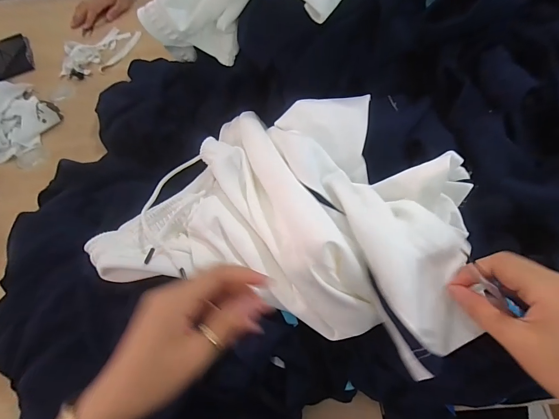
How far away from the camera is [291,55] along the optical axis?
377 mm

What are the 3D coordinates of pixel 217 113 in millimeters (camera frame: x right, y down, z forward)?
(-97, -150, 507)

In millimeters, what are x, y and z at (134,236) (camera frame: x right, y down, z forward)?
(-173, 33, 388)

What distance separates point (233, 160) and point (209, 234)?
92 millimetres

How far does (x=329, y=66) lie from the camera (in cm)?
37.4

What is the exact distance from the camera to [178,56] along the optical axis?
0.602 metres

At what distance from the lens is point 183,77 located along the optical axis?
53.2 cm

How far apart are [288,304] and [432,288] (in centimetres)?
13.5

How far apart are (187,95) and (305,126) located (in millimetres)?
259

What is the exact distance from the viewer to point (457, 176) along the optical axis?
33.8cm

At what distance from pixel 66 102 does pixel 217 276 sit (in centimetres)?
71.0

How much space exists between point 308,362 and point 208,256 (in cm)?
15.7

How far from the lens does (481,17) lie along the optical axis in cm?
34.1

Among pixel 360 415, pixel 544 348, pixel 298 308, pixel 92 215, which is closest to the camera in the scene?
pixel 544 348

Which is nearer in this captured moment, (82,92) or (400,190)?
(400,190)

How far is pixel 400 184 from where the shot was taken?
30.4 cm

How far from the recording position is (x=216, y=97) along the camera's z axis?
50.1 centimetres

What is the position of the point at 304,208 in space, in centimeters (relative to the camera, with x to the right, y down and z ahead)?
(2.4, -0.1, 31.2)

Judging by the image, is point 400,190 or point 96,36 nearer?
point 400,190

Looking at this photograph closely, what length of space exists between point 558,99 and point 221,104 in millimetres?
412

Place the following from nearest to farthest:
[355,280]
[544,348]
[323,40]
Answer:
[544,348], [355,280], [323,40]

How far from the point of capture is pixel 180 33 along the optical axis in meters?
0.429

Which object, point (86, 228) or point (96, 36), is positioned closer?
point (86, 228)
